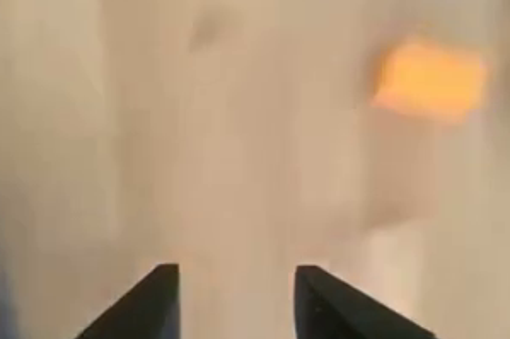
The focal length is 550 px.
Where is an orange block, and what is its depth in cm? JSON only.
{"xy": [434, 77], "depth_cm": 32.3}
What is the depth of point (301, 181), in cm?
31.5
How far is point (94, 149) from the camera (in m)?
0.282
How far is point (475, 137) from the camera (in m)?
0.342
